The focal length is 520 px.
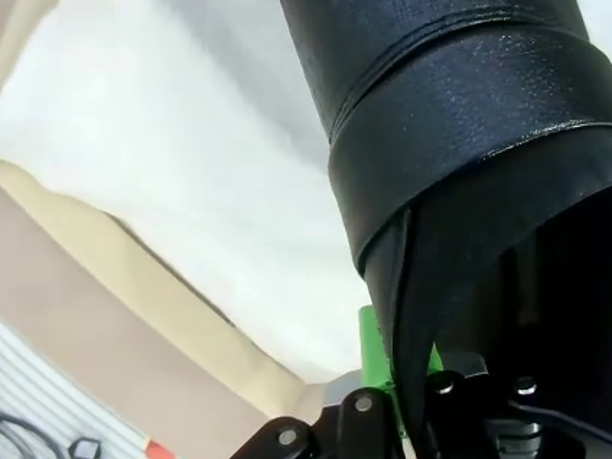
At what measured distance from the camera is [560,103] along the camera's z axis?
0.272 feet

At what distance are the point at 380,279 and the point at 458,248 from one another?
0.019m

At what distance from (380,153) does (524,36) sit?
3.6cm

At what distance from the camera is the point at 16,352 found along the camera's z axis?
26.41 inches

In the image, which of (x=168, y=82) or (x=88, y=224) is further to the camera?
(x=88, y=224)

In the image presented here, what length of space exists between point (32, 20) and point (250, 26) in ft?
0.394

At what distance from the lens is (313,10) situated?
107mm

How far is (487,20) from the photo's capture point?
9.0 centimetres

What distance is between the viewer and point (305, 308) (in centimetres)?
34.8

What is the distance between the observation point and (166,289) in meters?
0.404

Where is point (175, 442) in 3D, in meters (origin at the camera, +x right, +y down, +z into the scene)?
(-0.143, 0.236, 0.533)

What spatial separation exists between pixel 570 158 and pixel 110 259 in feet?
1.167

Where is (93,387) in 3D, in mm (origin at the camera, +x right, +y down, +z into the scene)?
(-222, 168, 502)

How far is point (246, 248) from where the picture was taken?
333 mm

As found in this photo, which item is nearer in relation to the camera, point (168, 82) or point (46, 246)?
point (168, 82)

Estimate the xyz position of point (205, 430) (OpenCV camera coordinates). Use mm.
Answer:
(-105, 213, 519)

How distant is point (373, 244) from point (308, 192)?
0.158 metres

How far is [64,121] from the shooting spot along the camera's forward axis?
1.012 ft

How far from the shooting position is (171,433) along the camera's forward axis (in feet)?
1.726

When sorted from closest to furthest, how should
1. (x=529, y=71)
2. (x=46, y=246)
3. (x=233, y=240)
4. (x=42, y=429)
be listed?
(x=529, y=71) → (x=233, y=240) → (x=46, y=246) → (x=42, y=429)

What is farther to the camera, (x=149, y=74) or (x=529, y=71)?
(x=149, y=74)

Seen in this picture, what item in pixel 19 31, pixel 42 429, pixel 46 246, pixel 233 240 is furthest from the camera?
pixel 42 429

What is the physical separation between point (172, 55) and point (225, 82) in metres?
0.031
